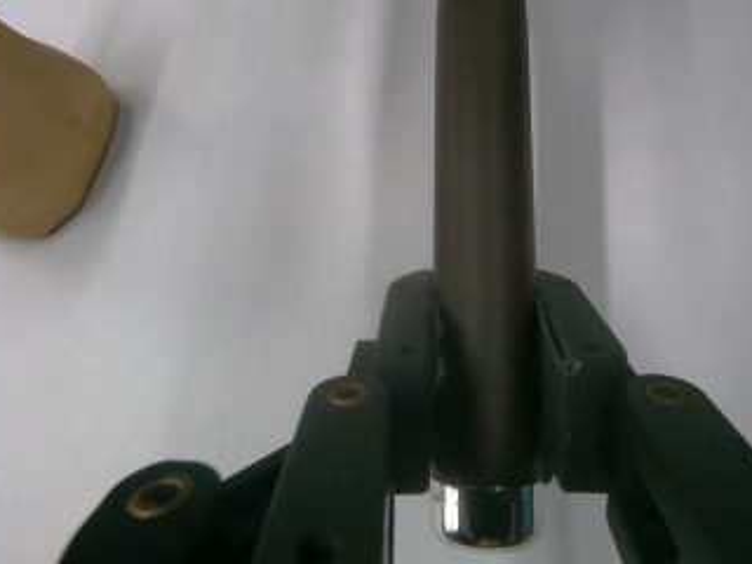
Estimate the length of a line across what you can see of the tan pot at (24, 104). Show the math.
True size ~ 7.2 cm
Edge pixels: (23, 36), (23, 236)
Size in pixels = 236 - 36 = 200 px
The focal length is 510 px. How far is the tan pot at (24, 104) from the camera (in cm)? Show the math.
Distance from the camera = focal length * true size / size in pixels = 510 * 7.2 / 200 = 18.4 cm
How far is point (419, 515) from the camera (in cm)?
11.6
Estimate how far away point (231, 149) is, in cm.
19.3
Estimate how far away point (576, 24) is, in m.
0.170
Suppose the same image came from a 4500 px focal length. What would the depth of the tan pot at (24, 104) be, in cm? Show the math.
Distance from the camera = focal length * true size / size in pixels = 4500 * 7.2 / 200 = 162.0 cm
